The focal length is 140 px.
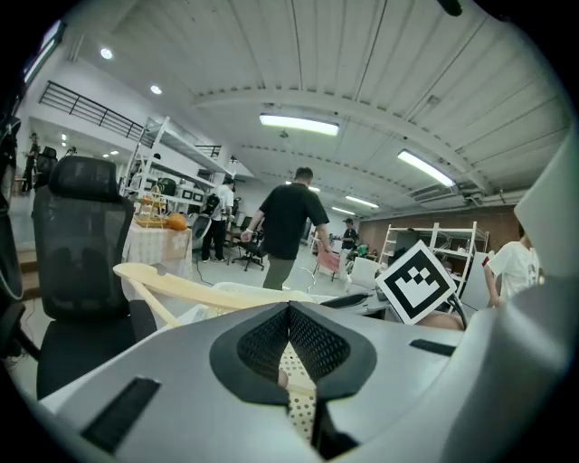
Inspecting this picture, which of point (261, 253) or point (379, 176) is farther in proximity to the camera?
point (379, 176)

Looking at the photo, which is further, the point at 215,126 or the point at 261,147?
the point at 261,147

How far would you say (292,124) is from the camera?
1.715 m

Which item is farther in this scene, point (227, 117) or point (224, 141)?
point (224, 141)

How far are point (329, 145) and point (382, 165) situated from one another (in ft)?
4.109

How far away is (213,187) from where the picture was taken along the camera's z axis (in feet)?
8.366

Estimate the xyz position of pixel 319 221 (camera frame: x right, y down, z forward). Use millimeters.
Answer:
(247, -94, 1074)

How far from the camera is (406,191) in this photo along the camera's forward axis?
3006mm

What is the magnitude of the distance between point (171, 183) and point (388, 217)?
6105 millimetres

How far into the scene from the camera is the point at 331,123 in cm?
152.4

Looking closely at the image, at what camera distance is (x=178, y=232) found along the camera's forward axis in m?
1.049

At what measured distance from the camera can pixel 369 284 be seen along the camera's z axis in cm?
193.2

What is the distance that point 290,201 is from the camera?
3.667 ft

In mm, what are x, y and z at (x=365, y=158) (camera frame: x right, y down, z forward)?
(1664, -1623, 2560)

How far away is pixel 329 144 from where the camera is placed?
248.8cm

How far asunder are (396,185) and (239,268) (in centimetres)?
432.9

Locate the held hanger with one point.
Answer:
(181, 285)

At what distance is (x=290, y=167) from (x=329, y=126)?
2784 millimetres
